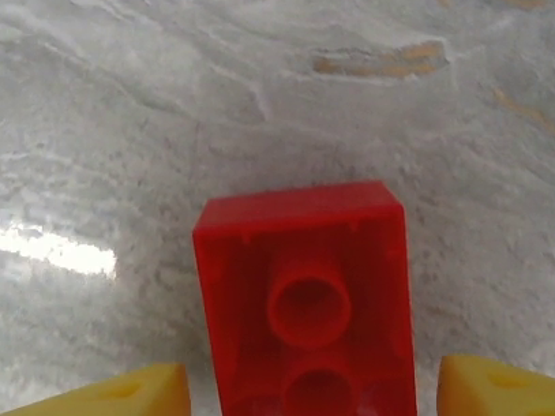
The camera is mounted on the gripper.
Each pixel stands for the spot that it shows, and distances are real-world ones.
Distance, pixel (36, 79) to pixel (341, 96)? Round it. about 2 inches
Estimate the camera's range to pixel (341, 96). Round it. about 4 inches
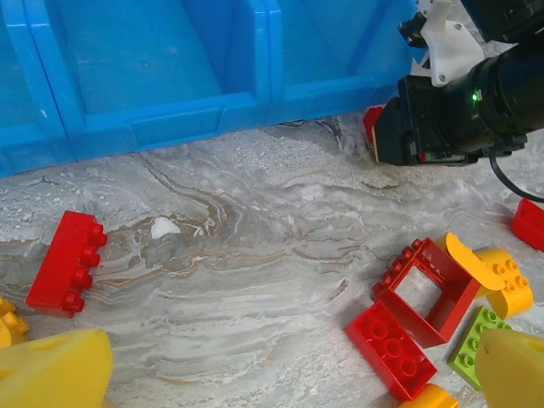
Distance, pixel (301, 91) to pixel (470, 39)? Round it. about 5 inches
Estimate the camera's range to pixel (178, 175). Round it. about 12 inches
